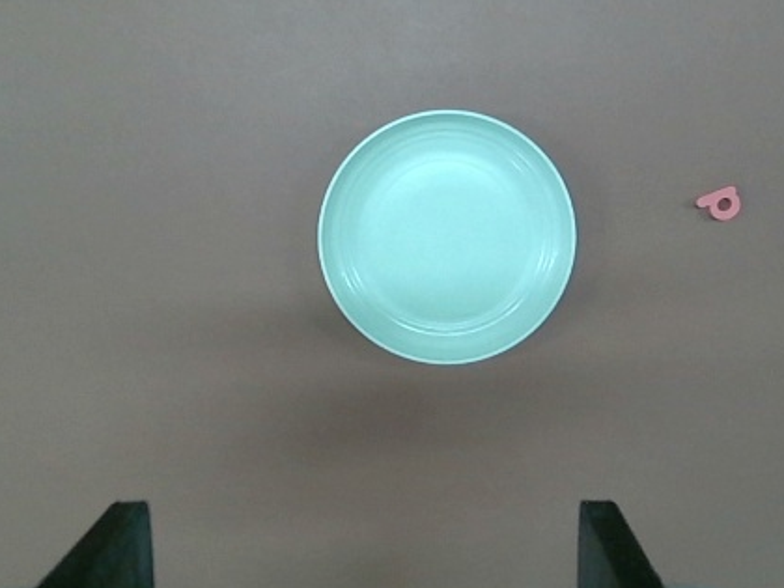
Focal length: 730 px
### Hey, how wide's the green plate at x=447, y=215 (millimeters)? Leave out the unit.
196

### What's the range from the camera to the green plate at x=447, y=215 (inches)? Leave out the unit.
22.6

